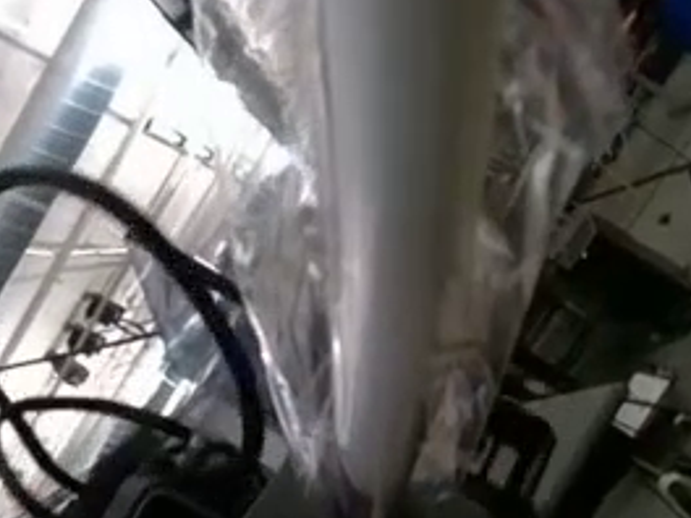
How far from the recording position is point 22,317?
15.498 feet

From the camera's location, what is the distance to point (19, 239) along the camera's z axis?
11.672 feet

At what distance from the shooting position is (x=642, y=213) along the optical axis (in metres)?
5.058

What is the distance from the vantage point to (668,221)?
15.257ft

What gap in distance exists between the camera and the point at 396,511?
87 mm

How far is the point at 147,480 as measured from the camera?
0.249 metres

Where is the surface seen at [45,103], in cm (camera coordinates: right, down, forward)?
(-120.8, -62.2, 340.7)

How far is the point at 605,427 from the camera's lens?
99.5 cm

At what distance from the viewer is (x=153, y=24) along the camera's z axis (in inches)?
137.07

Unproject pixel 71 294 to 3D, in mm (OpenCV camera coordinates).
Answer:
(-1688, 219, 5130)

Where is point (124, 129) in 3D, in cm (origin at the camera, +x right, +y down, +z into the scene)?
(-125.2, -72.3, 480.2)

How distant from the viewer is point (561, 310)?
4.127 m
